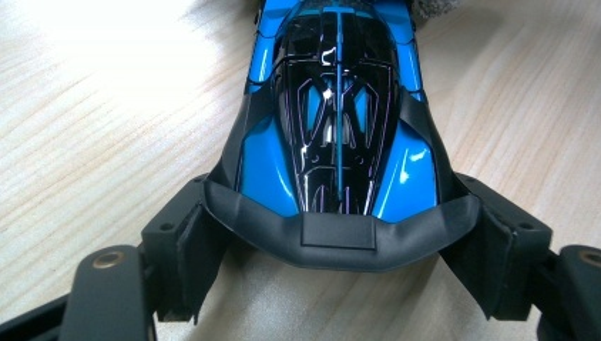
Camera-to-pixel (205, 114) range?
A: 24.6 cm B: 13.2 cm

B

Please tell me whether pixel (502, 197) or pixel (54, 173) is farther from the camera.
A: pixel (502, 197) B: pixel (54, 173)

B

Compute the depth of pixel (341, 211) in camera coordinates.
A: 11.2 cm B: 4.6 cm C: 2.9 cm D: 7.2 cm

D

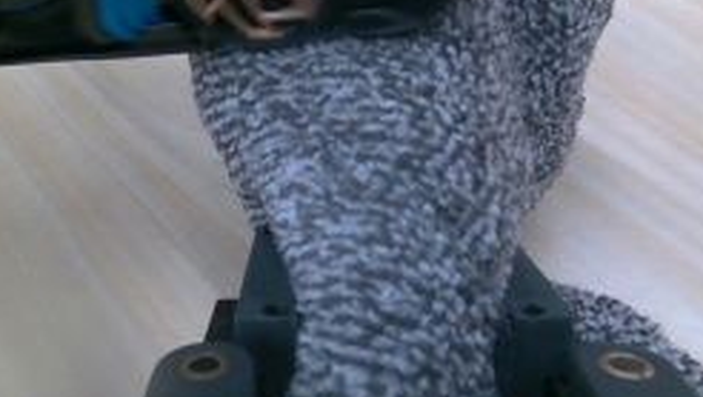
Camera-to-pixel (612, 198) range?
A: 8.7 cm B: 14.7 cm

B

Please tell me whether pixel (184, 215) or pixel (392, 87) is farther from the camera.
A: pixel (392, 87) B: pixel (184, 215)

B

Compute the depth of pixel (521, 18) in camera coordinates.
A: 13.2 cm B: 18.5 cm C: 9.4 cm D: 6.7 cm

C

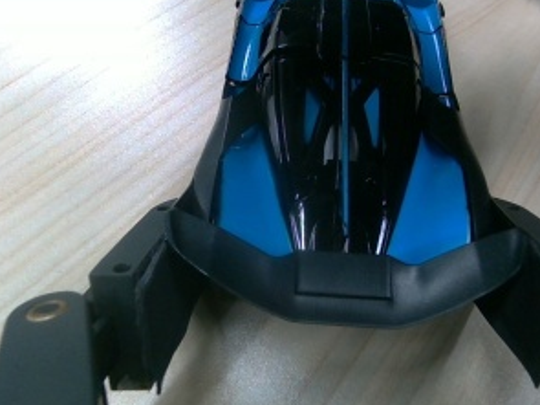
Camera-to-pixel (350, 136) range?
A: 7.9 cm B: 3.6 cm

A

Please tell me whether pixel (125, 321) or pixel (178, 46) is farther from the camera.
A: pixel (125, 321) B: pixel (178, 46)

B

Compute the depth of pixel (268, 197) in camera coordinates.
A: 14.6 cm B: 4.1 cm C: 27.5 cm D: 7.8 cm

D

